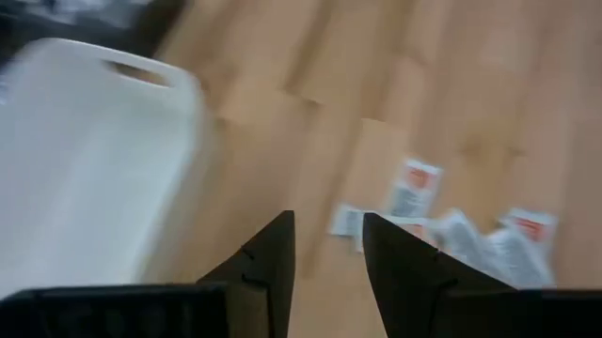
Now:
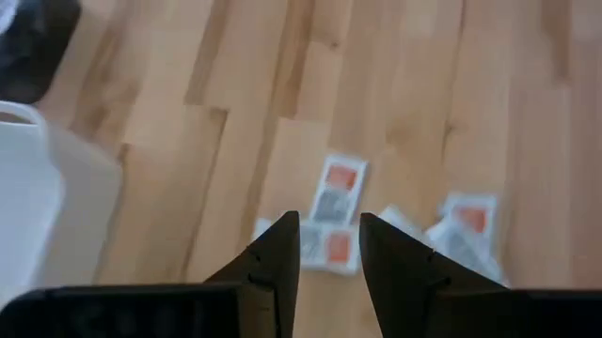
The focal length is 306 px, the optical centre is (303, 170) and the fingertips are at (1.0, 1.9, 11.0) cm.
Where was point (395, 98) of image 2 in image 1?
[470, 118]
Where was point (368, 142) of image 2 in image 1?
[442, 152]
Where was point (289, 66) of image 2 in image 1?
[380, 74]
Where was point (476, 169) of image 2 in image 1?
[534, 190]
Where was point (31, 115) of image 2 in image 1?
[180, 79]
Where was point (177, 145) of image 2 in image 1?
[271, 127]
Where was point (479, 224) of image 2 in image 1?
[535, 235]
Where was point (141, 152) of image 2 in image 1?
[237, 128]
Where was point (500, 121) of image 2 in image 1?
[560, 153]
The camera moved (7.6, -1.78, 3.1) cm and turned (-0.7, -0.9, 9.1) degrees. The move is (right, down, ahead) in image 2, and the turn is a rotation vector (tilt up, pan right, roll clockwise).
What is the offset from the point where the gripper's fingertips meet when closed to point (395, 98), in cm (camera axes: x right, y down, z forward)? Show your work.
Match in image 1: (470, 118)
Lens distortion: small
With the camera's turn undone = (470, 118) rotated by (0.7, 0.9, -9.1) degrees = (466, 87)
Parallax in x = 466 - 395 = 71 px
Pixels from centre = 466 - 303 = 163 px
Depth = (focal length · move right - pixels from centre · move ahead) / parallax = (306 · 7.6 - 163 · 3.1) / 71 = (2325.6 - 505.3) / 71 = 1820.3 / 71 = 25.6 cm
Right of the camera = (x - centre x) · depth / focal length = (395 - 303) · 25.6 / 306 = 7.7 cm
Down from the camera = (y - centre y) · depth / focal length = (98 - 170) · 25.6 / 306 = -6.0 cm
Offset = (right, down, depth) - fingertips = (7.7, -6.0, 25.6) - (1.0, 1.9, 11.0) = (6.7, -7.9, 14.6) cm
Is that point where the fingertips would close? no
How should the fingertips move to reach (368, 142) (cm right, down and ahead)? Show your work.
Match in image 1: (442, 152)
Lens distortion: small
With the camera's turn undone = (442, 152) rotated by (0.7, 0.9, -9.1) degrees = (443, 126)
Parallax in x = 443 - 368 = 75 px
Pixels from centre = 443 - 303 = 140 px
Depth = (focal length · move right - pixels from centre · move ahead) / parallax = (306 · 7.6 - 140 · 3.1) / 75 = (2325.6 - 434) / 75 = 1891.6 / 75 = 25.2 cm
Right of the camera = (x - centre x) · depth / focal length = (368 - 303) · 25.2 / 306 = 5.4 cm
Down from the camera = (y - centre y) · depth / focal length = (142 - 170) · 25.2 / 306 = -2.3 cm
Offset = (right, down, depth) - fingertips = (5.4, -2.3, 25.2) - (1.0, 1.9, 11.0) = (4.4, -4.2, 14.2) cm
Is that point where the fingertips would close? no
